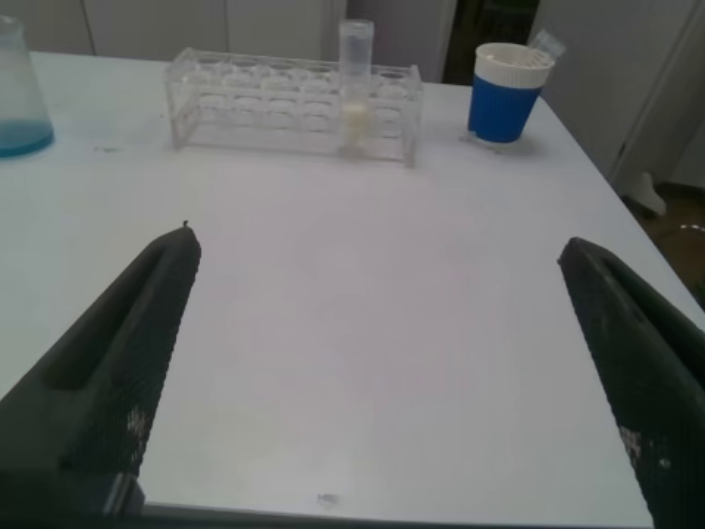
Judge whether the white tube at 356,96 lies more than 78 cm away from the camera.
No
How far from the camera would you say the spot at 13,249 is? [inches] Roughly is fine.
13 in
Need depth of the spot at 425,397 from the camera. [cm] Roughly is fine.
27 cm
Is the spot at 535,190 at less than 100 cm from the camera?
Yes
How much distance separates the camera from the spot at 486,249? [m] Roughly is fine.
0.38 m
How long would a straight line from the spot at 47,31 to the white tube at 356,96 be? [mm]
1261 mm
